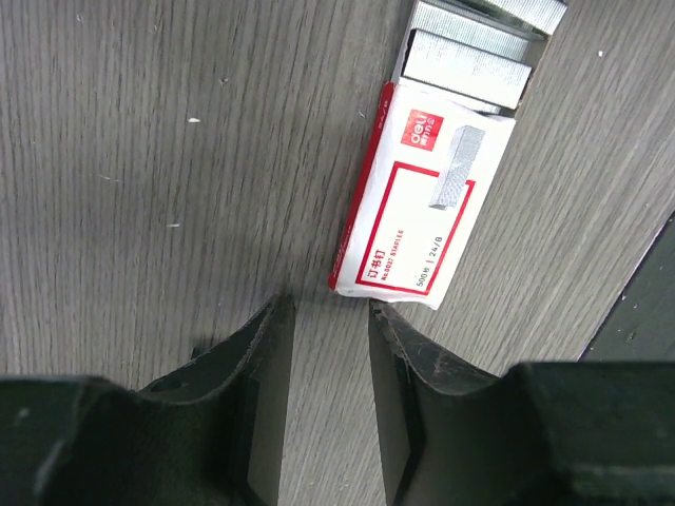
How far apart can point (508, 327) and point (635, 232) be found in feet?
0.19

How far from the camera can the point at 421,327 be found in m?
0.16

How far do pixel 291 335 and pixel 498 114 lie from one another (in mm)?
95

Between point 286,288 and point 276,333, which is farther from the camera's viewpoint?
point 286,288

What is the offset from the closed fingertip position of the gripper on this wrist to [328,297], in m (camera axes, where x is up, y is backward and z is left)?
(0.003, -0.003, 0.000)

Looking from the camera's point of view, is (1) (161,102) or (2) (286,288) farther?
(2) (286,288)

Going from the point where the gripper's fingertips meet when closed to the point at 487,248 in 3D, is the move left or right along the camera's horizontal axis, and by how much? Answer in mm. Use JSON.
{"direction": "right", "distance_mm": 58}

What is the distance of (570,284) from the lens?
16.2 cm

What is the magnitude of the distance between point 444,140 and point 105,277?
0.12 meters

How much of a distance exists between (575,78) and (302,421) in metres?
0.16

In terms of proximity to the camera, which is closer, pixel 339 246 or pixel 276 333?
pixel 276 333

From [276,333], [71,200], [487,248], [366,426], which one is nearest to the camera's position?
[276,333]

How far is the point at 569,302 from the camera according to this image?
16.6cm

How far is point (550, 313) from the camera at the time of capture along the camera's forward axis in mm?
168

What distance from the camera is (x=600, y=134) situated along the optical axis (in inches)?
5.36

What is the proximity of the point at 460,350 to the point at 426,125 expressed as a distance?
96 mm

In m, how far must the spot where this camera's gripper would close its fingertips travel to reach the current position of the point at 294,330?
0.02

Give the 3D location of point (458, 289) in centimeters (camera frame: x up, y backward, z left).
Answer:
(-1.3, -15.7, -4.6)

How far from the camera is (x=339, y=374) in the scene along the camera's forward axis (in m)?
0.17

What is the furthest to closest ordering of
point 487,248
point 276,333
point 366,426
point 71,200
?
point 366,426, point 487,248, point 71,200, point 276,333

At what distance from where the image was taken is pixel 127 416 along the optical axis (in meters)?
0.04

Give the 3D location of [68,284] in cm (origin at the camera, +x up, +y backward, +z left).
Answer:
(-1.0, -13.9, 9.2)

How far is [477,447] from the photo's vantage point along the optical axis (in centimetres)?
4.7

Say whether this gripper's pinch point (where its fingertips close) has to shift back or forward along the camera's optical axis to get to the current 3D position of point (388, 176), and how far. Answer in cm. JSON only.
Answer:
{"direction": "back", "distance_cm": 2.7}

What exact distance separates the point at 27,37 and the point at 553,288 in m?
0.19

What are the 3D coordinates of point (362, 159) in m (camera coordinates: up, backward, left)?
(0.030, -0.132, -0.008)

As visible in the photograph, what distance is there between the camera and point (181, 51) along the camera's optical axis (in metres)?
0.11
